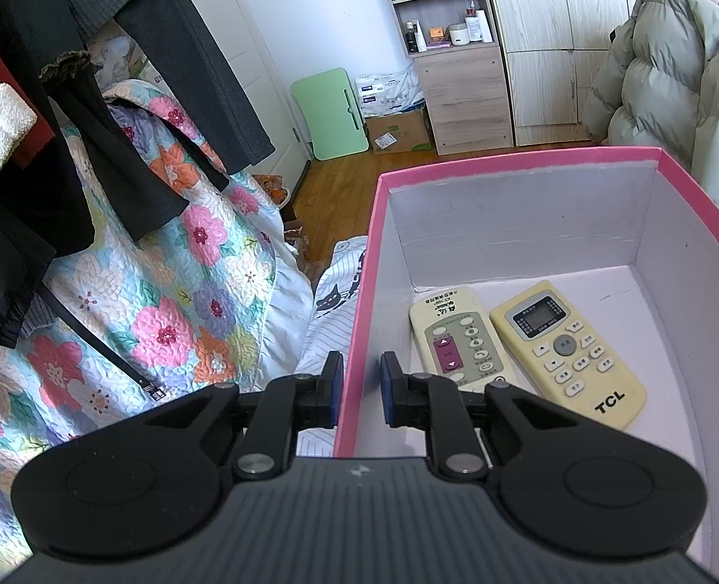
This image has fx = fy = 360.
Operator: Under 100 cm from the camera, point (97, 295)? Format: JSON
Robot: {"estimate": true}
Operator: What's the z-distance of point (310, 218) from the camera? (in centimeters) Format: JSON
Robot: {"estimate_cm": 179.2}
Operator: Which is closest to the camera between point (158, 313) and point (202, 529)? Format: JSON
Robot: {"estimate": "point (202, 529)"}
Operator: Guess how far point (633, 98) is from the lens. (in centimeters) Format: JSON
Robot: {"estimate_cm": 61.5}
